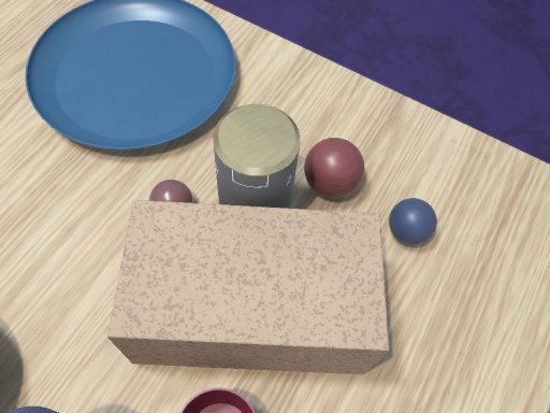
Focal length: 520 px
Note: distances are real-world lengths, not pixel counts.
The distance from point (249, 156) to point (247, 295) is 10.0 cm.
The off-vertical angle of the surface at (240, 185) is 0 degrees.
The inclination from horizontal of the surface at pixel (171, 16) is 28 degrees.
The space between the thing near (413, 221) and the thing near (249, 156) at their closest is 9.1 cm.
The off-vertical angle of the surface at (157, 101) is 90 degrees.
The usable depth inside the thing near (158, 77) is 1.9 cm.
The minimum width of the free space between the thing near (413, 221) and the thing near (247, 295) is 3.4 cm.
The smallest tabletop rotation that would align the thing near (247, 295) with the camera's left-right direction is 2 degrees.
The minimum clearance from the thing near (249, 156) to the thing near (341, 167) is 2.0 cm.
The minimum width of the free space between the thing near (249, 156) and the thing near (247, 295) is 0.9 cm.
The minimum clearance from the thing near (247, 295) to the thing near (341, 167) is 4.9 cm.
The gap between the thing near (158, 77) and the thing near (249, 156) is 6.4 cm.
